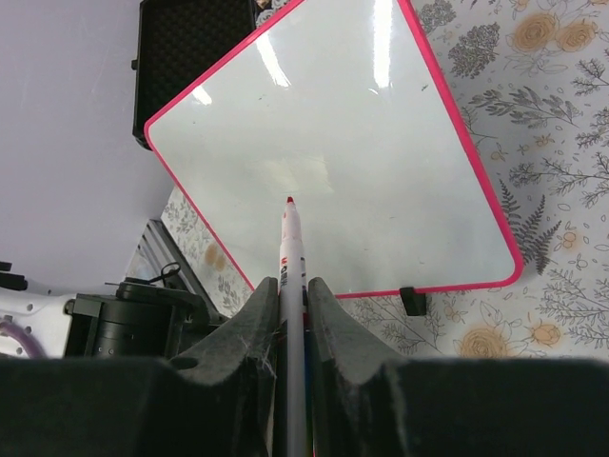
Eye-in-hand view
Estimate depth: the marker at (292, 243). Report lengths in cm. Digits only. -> 16.1
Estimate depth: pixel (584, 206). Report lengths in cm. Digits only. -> 34.6
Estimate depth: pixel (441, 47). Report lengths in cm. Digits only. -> 48.7
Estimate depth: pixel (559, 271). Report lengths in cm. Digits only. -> 34.7
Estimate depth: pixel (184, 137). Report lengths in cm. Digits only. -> 45.4
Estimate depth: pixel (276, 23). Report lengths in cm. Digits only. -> 31.7
